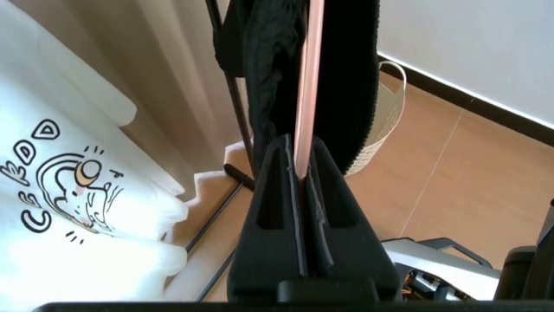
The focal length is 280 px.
Q1. Which one is more in the foreground, pixel x=136, y=195 or pixel x=219, y=255?
A1. pixel x=136, y=195

Q2. Find the depth of pixel x=432, y=178. [m] Just the number.
A2. 1.26

Q3. Depth estimate for pixel x=519, y=256, please. [m] Just the number.
A3. 0.37

Q4. From the camera, how far is pixel x=506, y=85, in m? Just the number.
A4. 1.21

